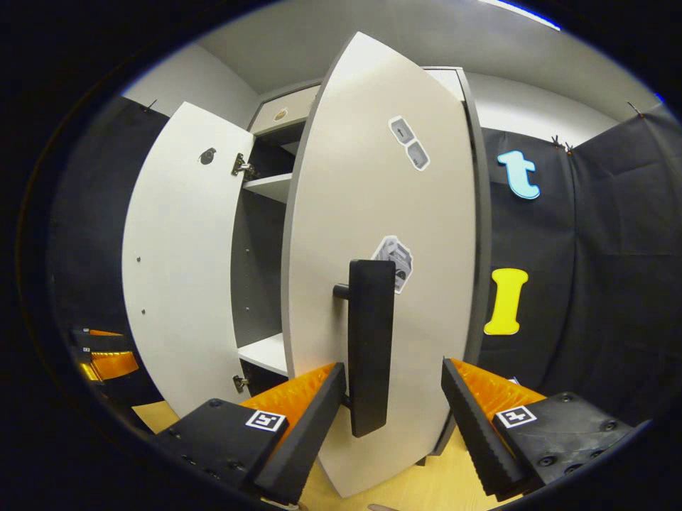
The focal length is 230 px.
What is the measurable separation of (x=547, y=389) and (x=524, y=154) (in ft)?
4.040

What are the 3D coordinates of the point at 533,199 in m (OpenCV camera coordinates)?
(0.750, -0.270, 0.637)

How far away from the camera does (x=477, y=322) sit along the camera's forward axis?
23.4cm

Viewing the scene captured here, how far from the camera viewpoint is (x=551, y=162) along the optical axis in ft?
1.933

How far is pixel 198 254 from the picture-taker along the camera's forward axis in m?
0.388

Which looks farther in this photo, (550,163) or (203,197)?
(550,163)

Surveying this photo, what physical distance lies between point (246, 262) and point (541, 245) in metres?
1.003

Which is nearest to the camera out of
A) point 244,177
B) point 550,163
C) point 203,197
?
point 203,197

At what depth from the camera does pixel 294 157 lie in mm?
652

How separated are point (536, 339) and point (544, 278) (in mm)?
293

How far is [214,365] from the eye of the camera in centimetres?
38.5

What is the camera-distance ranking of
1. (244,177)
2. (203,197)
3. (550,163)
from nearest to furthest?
(203,197) < (244,177) < (550,163)

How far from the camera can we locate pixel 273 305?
1.999 ft

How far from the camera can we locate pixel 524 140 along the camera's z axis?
2.117ft

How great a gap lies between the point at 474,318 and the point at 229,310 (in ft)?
1.571

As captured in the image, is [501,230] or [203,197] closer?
[203,197]

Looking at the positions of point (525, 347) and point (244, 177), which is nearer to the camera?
point (244, 177)

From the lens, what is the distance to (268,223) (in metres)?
0.590

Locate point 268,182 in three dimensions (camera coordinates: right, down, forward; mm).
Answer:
(-167, -181, 466)

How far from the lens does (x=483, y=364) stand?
680mm

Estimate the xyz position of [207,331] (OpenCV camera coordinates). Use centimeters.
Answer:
(-29.2, 17.3, 39.0)

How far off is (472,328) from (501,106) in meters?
1.273

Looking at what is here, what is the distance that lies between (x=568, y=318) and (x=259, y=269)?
44.75 inches
